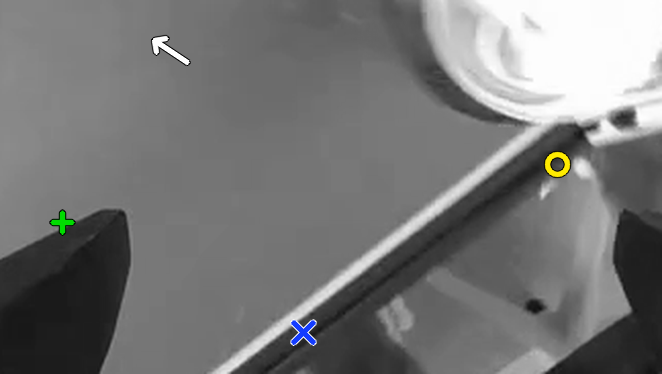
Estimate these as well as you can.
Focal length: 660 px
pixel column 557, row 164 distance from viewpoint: 28 cm
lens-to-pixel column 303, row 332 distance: 30 cm
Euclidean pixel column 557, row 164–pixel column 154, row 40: 17 cm
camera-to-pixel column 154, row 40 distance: 24 cm
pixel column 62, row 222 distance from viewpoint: 27 cm
